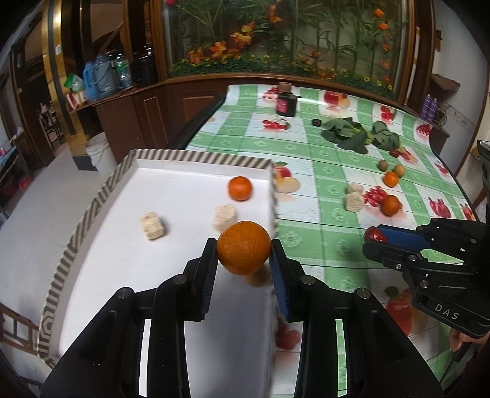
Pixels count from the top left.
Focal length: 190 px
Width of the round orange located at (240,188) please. Just about 3.1 cm.
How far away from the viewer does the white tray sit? I'd say 17.6 cm.
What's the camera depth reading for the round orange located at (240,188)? Looks like 23.3 cm.
